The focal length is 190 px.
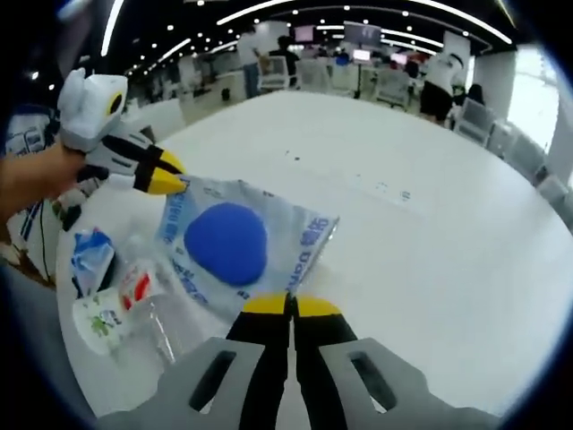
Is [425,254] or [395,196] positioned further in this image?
[395,196]

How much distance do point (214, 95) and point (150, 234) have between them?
5.67m

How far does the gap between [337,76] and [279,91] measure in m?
2.64

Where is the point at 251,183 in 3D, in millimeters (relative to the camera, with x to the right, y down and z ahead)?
(-62, -45, 295)

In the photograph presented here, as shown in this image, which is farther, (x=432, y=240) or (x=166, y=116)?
(x=166, y=116)

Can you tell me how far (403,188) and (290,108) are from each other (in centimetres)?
48.6

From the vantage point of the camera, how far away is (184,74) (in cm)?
352.3

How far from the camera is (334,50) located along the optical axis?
2532 mm

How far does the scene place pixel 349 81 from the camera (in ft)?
8.43

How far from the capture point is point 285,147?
14.74 inches

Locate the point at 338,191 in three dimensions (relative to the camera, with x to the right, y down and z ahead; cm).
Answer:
(7.1, -3.0, 26.9)

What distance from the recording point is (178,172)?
0.20 metres

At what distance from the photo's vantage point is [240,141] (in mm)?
417

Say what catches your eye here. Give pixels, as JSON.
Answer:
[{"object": "bottle", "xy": [125, 305]}]

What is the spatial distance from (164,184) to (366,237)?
23.9cm

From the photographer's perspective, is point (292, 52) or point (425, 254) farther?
point (292, 52)

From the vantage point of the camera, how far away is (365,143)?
377mm

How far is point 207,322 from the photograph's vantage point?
0.15 m
